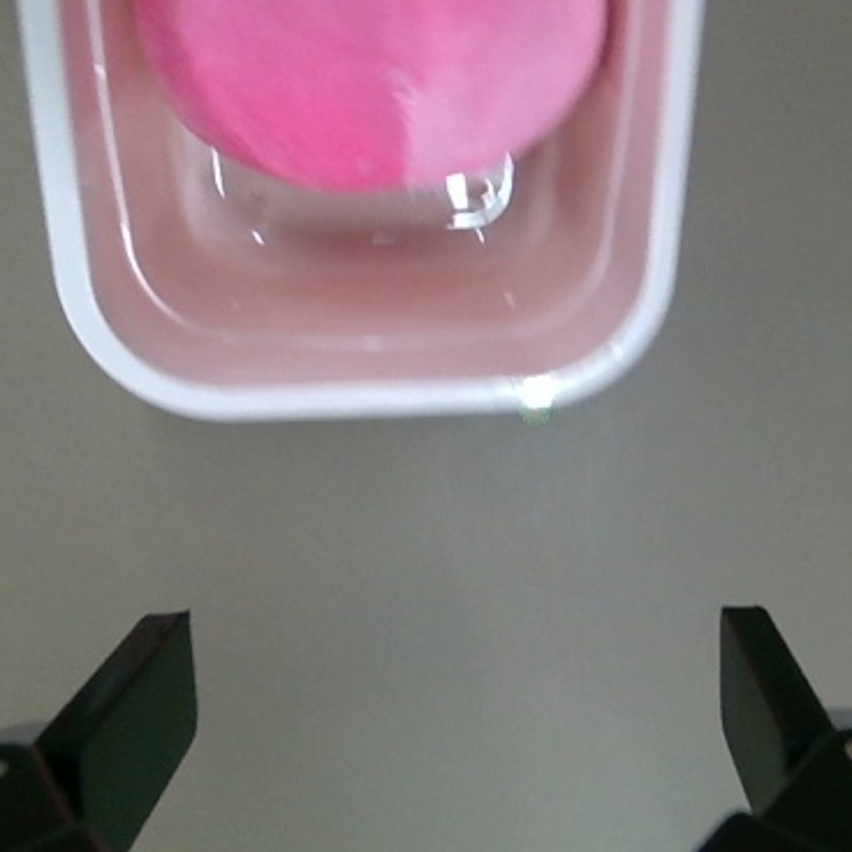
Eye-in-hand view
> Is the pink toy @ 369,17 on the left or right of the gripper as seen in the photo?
Left, as far as I can tell.
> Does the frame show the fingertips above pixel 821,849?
Yes.
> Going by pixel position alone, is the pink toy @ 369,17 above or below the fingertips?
The pink toy @ 369,17 appears above the fingertips in the 2D image.
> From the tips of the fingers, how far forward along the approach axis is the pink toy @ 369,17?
Looks like 7.5in.
